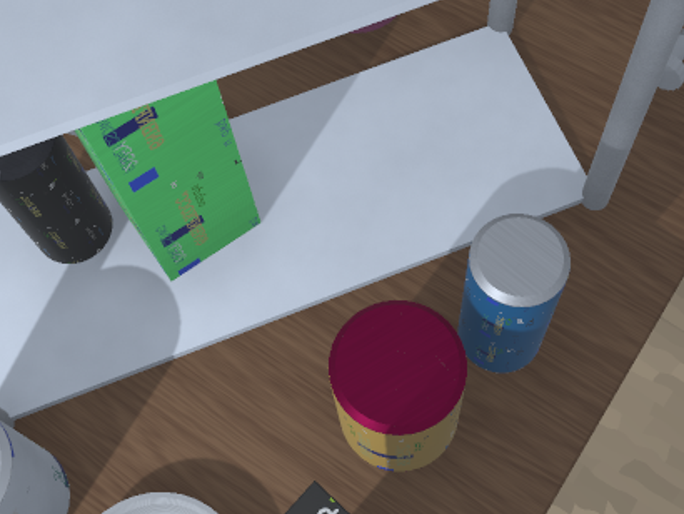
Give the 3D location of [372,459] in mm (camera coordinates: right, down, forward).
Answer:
(18, 120, 609)

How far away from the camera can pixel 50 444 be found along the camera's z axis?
647 millimetres

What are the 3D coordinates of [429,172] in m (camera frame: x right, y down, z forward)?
(0.060, -0.058, 0.696)

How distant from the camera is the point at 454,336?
21.47 inches

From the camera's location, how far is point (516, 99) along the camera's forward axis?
0.714 m

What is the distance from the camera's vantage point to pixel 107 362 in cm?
65.7

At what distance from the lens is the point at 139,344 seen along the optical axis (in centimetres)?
66.1

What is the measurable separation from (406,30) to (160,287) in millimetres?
264

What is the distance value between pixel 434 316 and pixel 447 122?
0.676 feet

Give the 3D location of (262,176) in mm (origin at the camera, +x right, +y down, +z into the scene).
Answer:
(-55, -56, 702)

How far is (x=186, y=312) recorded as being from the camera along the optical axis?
0.667 metres

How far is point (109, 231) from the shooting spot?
68.3 cm

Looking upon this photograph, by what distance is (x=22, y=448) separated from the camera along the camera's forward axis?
22.11 inches

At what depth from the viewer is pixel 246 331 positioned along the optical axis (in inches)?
26.28
